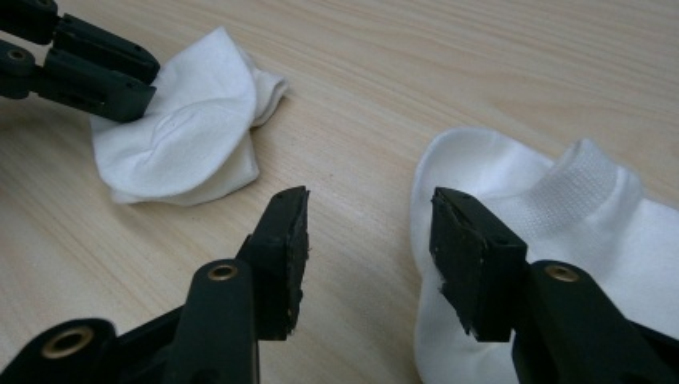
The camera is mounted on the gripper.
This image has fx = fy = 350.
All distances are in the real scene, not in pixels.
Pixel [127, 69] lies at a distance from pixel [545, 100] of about 7.9 in.
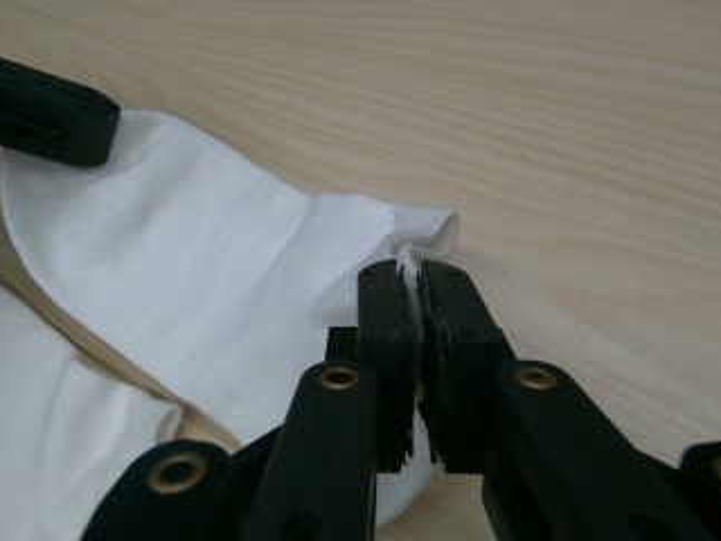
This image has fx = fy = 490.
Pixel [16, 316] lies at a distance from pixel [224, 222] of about 3.3 in.
